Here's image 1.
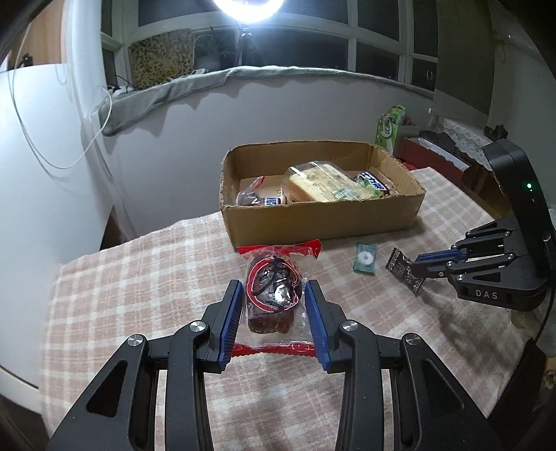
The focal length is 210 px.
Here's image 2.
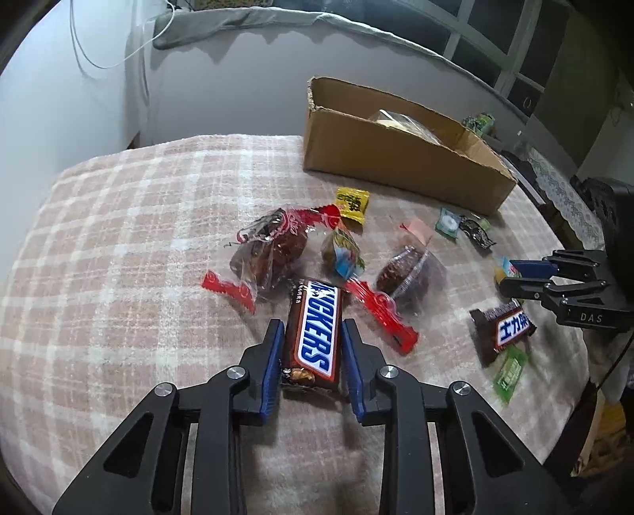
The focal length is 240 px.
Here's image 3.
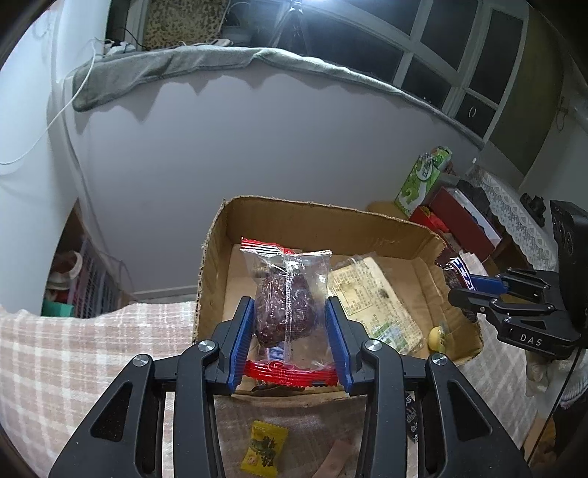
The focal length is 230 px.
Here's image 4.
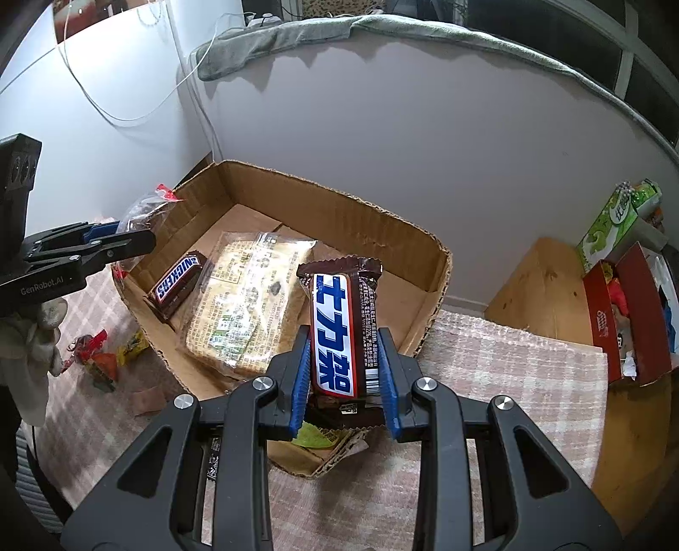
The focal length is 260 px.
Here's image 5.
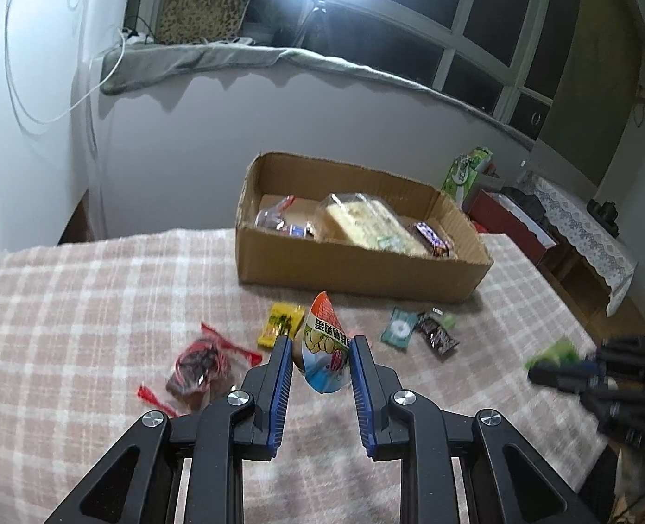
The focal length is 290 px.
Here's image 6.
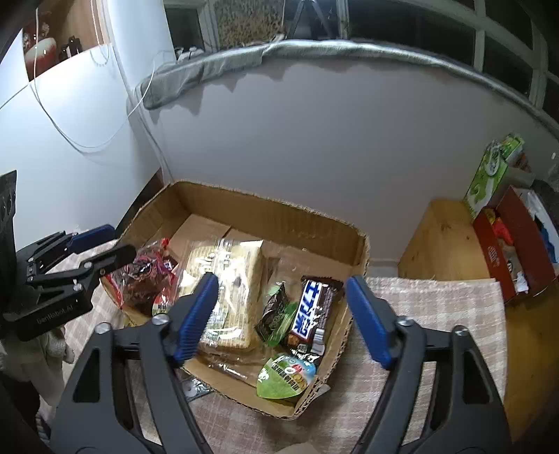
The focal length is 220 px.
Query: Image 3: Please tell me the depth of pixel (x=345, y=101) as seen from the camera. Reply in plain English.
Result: Depth: 0.479 m.
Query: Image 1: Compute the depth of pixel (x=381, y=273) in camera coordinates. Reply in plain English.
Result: 0.217 m or so.
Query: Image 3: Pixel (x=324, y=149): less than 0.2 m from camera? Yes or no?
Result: no
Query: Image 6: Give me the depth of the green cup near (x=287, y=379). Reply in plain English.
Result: Looks like 0.134 m.
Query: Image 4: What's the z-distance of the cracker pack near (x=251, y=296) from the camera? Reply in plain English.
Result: It's 0.178 m away.
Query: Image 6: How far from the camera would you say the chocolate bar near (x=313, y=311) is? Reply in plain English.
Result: The chocolate bar near (x=313, y=311) sits about 0.172 m away.
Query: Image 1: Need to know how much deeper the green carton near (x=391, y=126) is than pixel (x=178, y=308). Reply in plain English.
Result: 0.549 m, approximately.
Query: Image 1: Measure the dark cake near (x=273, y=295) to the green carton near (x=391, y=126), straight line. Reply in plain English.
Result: They're about 0.942 m apart.
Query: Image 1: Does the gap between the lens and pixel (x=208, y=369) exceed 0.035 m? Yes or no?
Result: yes
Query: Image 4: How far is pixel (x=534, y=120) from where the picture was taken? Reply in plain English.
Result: It's 0.341 m away.
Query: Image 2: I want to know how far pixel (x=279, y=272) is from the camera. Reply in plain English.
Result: Roughly 0.130 m from the viewpoint.
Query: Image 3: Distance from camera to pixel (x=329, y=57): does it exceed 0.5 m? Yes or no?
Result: yes
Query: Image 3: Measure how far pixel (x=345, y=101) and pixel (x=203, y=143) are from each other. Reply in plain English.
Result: ~0.362 m
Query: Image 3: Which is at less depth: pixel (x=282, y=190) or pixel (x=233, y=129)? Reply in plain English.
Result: Pixel (x=233, y=129) is nearer.
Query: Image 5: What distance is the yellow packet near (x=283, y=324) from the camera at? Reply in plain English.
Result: 0.219 m from the camera.
